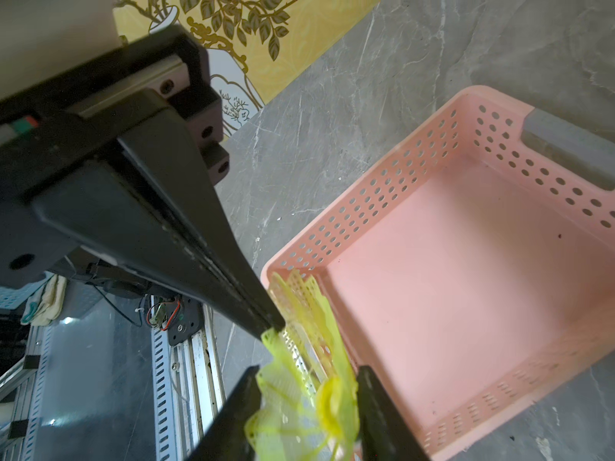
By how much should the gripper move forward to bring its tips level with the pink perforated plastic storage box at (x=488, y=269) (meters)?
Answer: 0.162 m
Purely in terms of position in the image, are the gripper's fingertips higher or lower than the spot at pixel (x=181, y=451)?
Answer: higher
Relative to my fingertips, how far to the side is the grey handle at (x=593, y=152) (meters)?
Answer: right by 0.223 m
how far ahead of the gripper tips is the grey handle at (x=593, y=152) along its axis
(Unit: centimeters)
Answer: 14.4 cm
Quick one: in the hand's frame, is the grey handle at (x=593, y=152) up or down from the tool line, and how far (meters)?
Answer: up by 0.050 m
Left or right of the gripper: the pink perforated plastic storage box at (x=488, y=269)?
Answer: right
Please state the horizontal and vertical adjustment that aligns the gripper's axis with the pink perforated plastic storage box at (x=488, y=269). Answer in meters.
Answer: right by 0.189 m; down by 0.064 m
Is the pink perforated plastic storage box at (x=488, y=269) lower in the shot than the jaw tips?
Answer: no
